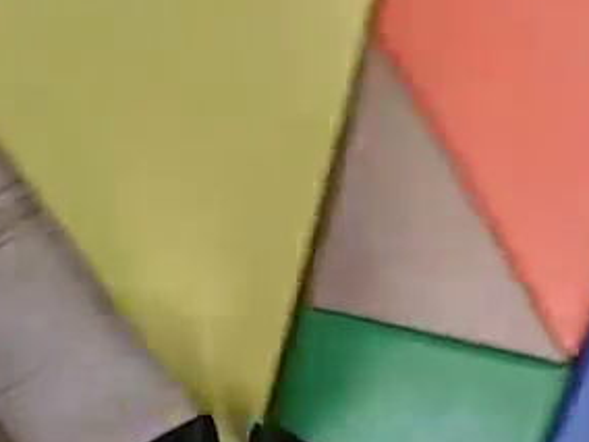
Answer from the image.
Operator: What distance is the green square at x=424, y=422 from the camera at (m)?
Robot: The depth is 0.141 m.
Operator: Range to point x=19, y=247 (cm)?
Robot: Point x=19, y=247 sits about 13.4 cm away.
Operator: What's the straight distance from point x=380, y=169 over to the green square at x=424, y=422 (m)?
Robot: Roughly 0.040 m in a straight line.
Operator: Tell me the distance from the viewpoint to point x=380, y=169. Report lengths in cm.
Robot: About 13.0 cm.
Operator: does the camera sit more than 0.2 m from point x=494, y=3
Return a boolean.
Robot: false
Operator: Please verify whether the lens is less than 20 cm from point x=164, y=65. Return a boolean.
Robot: true
